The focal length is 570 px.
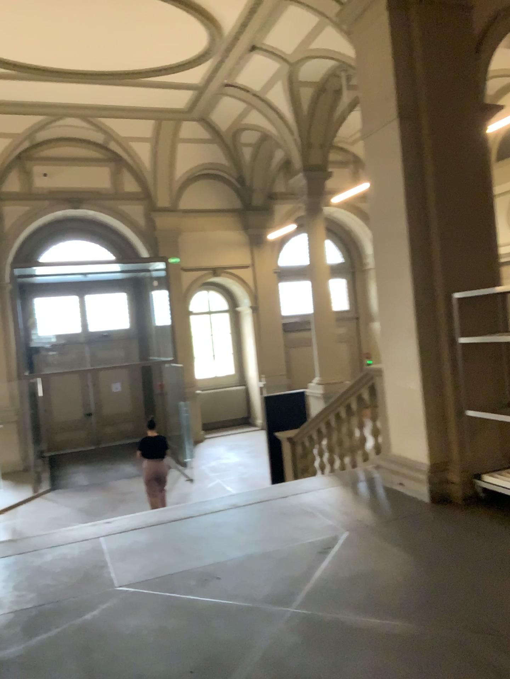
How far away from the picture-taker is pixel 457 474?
4.66 m

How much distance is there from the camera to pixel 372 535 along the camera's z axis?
3.96 metres

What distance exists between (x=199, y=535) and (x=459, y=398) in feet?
7.67

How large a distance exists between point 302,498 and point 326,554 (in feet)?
3.97

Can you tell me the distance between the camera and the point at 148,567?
3.74 meters

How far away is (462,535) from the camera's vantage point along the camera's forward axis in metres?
3.84

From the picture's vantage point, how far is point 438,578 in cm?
326

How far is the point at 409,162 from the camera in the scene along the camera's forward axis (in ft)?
15.4

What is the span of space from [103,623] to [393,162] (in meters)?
3.93

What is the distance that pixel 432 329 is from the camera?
15.3ft

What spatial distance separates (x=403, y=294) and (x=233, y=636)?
307 centimetres

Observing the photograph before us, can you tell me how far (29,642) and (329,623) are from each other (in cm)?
154

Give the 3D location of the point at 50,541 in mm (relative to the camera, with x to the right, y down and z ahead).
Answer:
(-1586, 1573, 4430)

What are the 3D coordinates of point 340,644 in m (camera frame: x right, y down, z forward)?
(0.39, 1.43, 2.68)

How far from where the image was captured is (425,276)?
464cm

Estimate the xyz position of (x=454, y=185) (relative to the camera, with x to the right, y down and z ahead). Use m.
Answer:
(1.59, -1.22, 4.60)

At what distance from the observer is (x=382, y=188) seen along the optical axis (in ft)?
15.8
